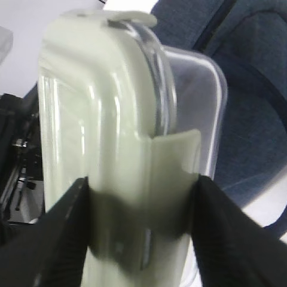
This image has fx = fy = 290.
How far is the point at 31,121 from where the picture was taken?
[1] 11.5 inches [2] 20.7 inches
1

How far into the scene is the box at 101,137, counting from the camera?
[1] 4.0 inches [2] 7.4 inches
1

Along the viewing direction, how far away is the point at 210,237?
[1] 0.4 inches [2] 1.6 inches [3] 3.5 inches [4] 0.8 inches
3

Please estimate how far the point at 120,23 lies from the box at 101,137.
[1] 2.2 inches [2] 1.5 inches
2

